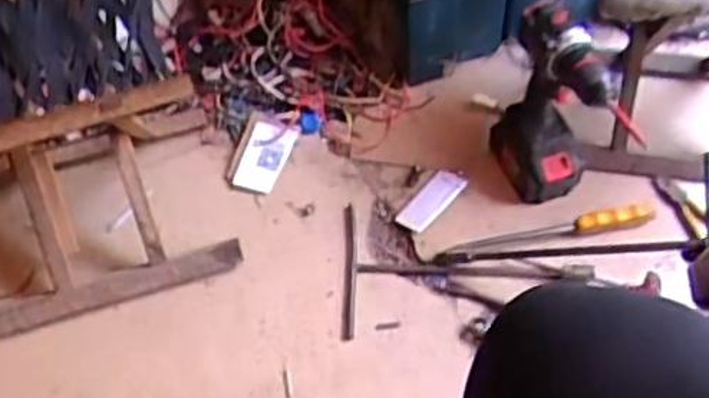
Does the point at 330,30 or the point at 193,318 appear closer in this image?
the point at 193,318

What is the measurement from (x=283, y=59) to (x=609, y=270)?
552 millimetres

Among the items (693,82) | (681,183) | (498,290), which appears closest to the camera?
(498,290)

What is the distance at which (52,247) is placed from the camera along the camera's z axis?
0.96 m

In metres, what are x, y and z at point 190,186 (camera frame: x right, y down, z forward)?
(-0.221, -0.017, 1.098)

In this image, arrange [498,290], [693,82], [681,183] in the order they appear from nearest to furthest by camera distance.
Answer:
1. [498,290]
2. [681,183]
3. [693,82]

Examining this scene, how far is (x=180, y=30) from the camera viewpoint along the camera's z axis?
48.91 inches

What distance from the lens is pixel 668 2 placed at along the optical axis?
869 mm

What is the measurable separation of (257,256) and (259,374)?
15.1 cm

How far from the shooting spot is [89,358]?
37.64 inches

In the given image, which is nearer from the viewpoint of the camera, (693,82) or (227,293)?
(227,293)

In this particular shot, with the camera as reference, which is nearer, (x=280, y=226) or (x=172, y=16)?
(x=280, y=226)

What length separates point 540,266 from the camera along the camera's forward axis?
998mm

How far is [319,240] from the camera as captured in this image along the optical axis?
1035 millimetres

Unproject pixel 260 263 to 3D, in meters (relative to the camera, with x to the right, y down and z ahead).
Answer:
(-0.114, 0.079, 0.996)

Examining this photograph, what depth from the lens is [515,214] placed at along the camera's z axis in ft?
3.44

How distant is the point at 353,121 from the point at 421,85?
0.390 feet

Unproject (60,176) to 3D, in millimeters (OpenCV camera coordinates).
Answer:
(-403, -32, 1118)

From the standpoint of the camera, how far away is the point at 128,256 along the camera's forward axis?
1.06m

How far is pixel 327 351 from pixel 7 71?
45.4 centimetres

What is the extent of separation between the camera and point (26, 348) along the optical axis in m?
0.94

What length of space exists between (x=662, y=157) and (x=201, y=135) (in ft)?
2.08

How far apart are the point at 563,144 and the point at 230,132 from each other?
0.46 meters
